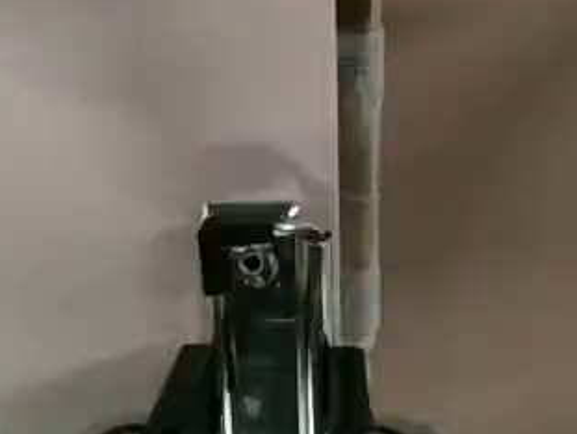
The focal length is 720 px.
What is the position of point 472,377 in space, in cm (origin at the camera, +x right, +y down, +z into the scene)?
(14.0, 12.1, 55.4)

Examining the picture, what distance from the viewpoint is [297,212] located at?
14.2 cm

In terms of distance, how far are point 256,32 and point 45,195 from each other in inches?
2.12

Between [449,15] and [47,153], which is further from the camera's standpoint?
[449,15]

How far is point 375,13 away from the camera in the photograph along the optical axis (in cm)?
19.4

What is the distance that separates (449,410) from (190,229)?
465mm

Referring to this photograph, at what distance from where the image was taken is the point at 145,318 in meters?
0.153

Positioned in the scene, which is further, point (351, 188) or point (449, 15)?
point (449, 15)

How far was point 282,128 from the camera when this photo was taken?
14.4 cm

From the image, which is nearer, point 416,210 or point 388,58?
point 388,58

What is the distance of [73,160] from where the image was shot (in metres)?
0.146

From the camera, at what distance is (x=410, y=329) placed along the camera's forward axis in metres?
0.516

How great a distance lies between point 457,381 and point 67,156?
0.462 m

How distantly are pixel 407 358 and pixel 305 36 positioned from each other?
1.378 ft

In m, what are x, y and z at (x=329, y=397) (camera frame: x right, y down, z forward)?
(0.008, 0.035, 0.142)

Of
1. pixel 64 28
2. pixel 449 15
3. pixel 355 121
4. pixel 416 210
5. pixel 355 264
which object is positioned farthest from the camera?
pixel 416 210

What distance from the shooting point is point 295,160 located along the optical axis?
146mm

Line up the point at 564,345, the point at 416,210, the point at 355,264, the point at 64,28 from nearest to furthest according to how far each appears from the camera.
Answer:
1. the point at 64,28
2. the point at 355,264
3. the point at 416,210
4. the point at 564,345

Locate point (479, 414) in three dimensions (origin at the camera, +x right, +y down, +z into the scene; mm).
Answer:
(150, 154, 575)

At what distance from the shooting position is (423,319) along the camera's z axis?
1.691 ft

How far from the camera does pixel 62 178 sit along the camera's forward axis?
14.6cm

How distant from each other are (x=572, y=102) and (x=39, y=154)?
0.396m

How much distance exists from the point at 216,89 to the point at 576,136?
389 millimetres
